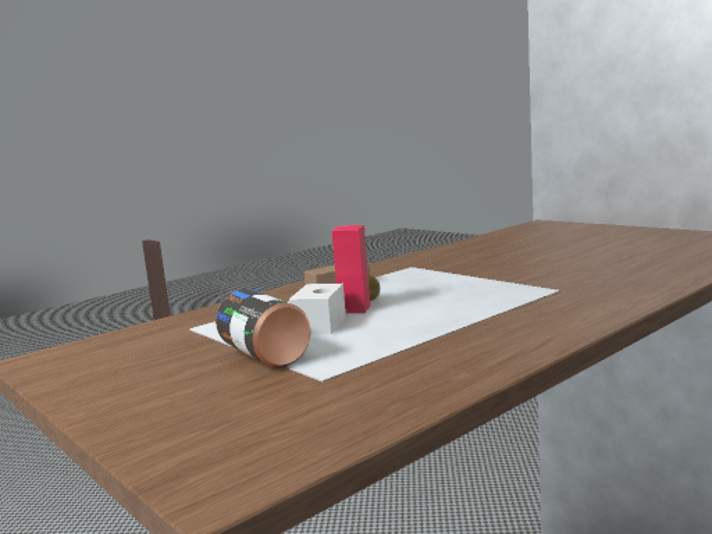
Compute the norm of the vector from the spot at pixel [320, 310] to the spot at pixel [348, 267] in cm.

10.1 centimeters

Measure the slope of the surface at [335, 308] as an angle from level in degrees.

90°

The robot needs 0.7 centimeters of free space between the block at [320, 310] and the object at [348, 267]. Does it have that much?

yes

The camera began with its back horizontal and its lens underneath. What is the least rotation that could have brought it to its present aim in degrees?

78°

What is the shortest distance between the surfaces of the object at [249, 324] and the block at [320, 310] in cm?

2.8 centimeters

